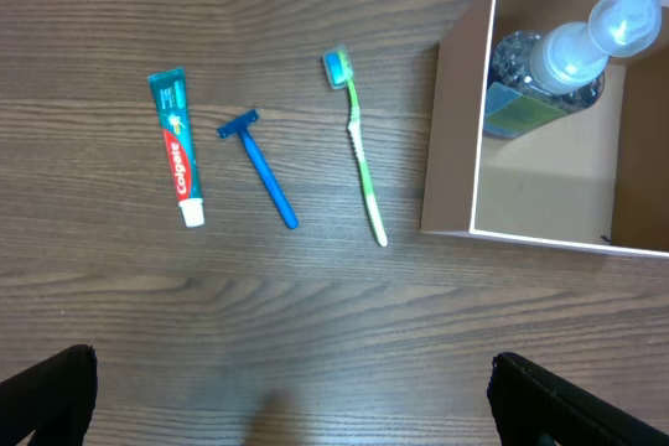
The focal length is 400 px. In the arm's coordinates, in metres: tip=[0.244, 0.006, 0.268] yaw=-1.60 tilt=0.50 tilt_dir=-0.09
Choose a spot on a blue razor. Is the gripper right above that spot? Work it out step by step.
Blue razor: pixel (238, 125)
Where the gripper would land: (283, 273)
Error right in the image ≈ -0.043 m
Error up in the image ≈ 0.134 m
Image right, in the arm's axes = (cos(yaw), sin(yaw)) = (cos(-1.60), sin(-1.60)) = (-0.029, -1.000)
Image up, in the arm's axes = (-sin(yaw), cos(yaw)) = (1.000, -0.029)
Move = error right × image right + error up × image up = -0.043 × (-0.029, -1.000) + 0.134 × (1.000, -0.029) = (0.135, 0.039) m
Target = tip + move = (0.244, 0.006) + (0.135, 0.039) = (0.379, 0.045) m
Length of the move = √(0.135² + 0.039²) = 0.141 m
Lined up (within 0.02 m)? 0.141 ≥ 0.02, so no
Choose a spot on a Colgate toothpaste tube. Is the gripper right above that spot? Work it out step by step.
Colgate toothpaste tube: pixel (166, 82)
Where the gripper would land: (283, 273)
Error right in the image ≈ -0.110 m
Error up in the image ≈ 0.174 m
Image right, in the arm's axes = (cos(yaw), sin(yaw)) = (cos(-1.60), sin(-1.60)) = (-0.029, -1.000)
Image up, in the arm's axes = (-sin(yaw), cos(yaw)) = (1.000, -0.029)
Move = error right × image right + error up × image up = -0.110 × (-0.029, -1.000) + 0.174 × (1.000, -0.029) = (0.177, 0.105) m
Target = tip + move = (0.244, 0.006) + (0.177, 0.105) = (0.421, 0.111) m
Length of the move = √(0.177² + 0.105²) = 0.206 m
Lined up (within 0.02 m)? 0.206 ≥ 0.02, so no
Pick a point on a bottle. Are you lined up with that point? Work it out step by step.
Bottle: pixel (546, 81)
Where the gripper would land: (283, 273)
Error right in the image ≈ 0.171 m
Error up in the image ≈ 0.137 m
Image right, in the arm's axes = (cos(yaw), sin(yaw)) = (cos(-1.60), sin(-1.60)) = (-0.029, -1.000)
Image up, in the arm's axes = (-sin(yaw), cos(yaw)) = (1.000, -0.029)
Move = error right × image right + error up × image up = 0.171 × (-0.029, -1.000) + 0.137 × (1.000, -0.029) = (0.132, -0.175) m
Target = tip + move = (0.244, 0.006) + (0.132, -0.175) = (0.376, -0.169) m
Length of the move = √(0.132² + (-0.175)²) = 0.219 m
Lined up (within 0.02 m)? 0.219 ≥ 0.02, so no
